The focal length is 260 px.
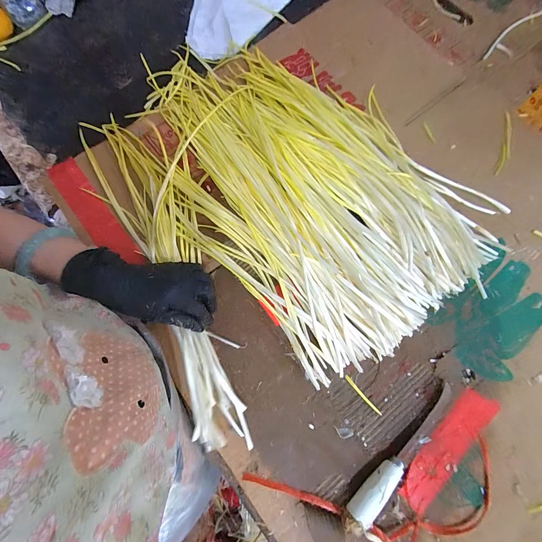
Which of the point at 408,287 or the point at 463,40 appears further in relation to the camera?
the point at 463,40

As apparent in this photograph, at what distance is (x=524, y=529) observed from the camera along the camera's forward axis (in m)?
0.311

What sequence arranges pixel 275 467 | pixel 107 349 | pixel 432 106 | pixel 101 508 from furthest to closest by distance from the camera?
pixel 432 106, pixel 275 467, pixel 107 349, pixel 101 508

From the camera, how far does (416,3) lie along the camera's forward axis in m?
0.466

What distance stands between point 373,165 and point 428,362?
286mm

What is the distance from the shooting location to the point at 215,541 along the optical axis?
82.5 centimetres

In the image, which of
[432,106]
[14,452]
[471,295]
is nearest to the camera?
[14,452]

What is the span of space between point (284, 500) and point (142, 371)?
236 millimetres

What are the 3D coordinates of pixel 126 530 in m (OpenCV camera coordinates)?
(-0.100, 0.179, 0.183)

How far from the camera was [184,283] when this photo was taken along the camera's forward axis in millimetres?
325

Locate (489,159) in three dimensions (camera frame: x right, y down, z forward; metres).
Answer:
(0.344, -0.175, 0.416)

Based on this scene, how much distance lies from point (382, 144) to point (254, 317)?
0.325 meters

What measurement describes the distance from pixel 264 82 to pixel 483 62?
0.384 m

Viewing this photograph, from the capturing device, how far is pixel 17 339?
0.517 ft

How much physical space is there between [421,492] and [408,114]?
0.539 m

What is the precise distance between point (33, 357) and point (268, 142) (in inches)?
15.05

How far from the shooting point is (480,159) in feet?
1.369

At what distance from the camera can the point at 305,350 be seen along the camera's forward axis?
0.353 m

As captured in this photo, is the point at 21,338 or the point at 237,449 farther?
the point at 237,449

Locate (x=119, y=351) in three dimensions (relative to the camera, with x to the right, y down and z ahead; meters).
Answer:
(-0.149, 0.079, 0.260)

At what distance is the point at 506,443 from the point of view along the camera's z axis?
334 mm

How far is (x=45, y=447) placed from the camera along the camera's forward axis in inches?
5.77

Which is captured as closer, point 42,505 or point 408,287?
point 42,505
